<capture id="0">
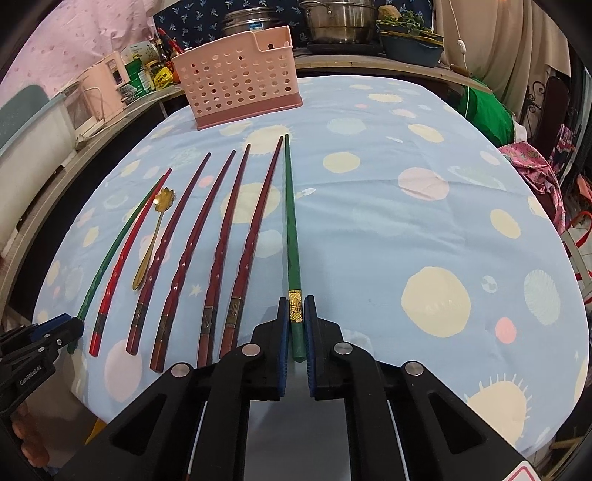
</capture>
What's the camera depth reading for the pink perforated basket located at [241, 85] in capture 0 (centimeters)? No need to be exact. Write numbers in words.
twenty-eight centimetres

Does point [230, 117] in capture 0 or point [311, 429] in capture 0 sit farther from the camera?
point [230, 117] in capture 0

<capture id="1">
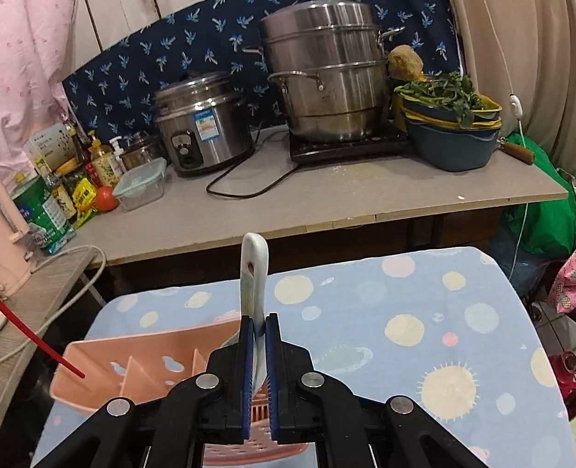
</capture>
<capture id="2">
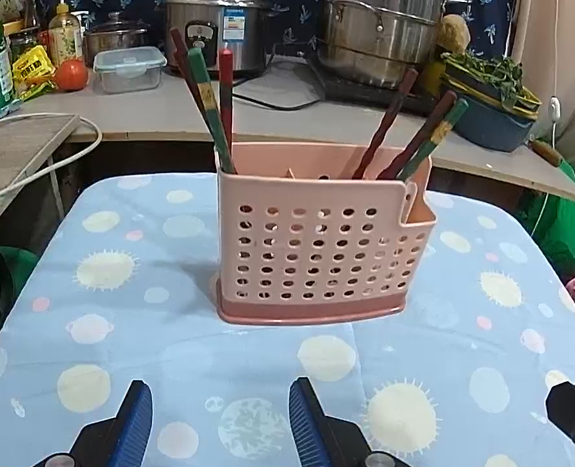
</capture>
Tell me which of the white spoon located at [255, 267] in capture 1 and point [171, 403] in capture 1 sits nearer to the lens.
point [171, 403] in capture 1

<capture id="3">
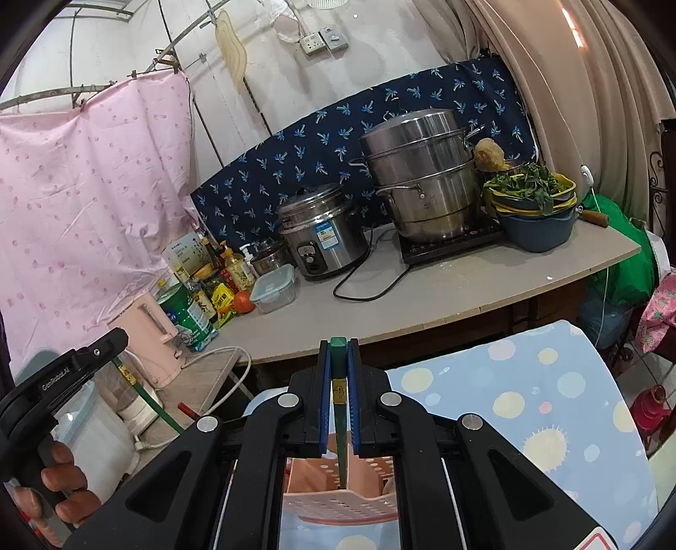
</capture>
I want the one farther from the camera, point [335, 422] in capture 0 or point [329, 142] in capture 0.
point [329, 142] in capture 0

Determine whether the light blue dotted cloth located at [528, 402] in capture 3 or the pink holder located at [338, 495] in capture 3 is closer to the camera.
the pink holder

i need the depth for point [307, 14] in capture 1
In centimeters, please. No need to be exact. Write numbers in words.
forty-four centimetres

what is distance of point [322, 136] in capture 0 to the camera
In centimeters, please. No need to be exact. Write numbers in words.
twenty-four centimetres

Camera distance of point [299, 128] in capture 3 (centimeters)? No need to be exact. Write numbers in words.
eighty-four centimetres

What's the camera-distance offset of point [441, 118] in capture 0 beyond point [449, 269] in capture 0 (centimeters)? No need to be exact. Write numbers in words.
thirteen centimetres

